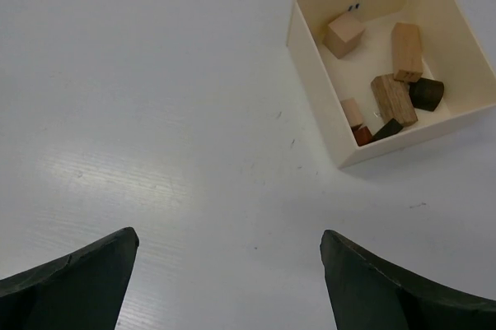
Prompt: Between saying the tan block @ (344, 33) is on the photo's right and saying it is on the photo's left, which is the mistake, the second or the first?
Response: the second

Prompt: If the centre marker had to be moved to sit on the tan block @ (344, 33), should the marker go right or left?
Response: right

